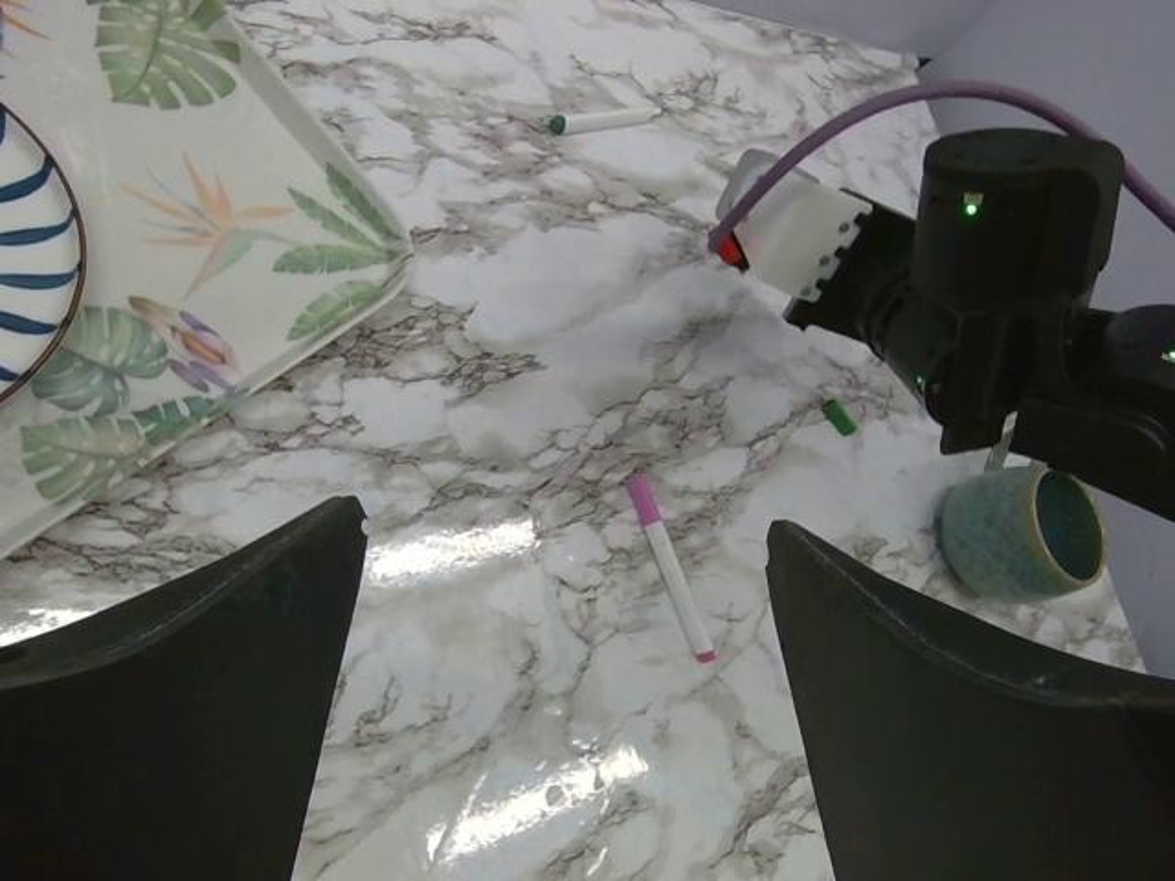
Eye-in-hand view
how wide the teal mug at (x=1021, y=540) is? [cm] 12.3 cm
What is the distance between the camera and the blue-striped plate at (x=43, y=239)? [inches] 12.8 in
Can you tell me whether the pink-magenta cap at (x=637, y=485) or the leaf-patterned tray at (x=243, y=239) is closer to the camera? The leaf-patterned tray
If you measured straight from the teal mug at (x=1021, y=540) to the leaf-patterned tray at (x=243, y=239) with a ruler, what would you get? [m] 0.551 m
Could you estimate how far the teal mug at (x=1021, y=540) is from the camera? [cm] 52.2 cm
